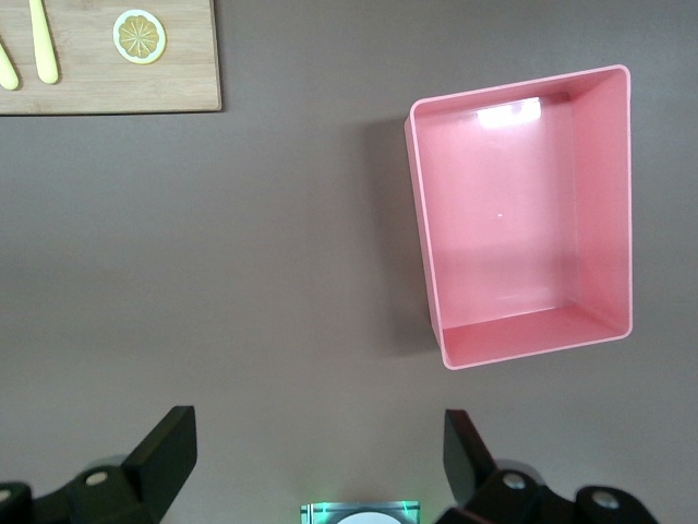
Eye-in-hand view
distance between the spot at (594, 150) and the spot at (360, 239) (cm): 31
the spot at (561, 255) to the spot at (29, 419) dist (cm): 81
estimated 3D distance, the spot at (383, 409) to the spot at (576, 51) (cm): 56
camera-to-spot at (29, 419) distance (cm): 62
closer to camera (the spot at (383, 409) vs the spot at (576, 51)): spot at (576, 51)
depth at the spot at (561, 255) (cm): 59
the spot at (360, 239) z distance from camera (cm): 58
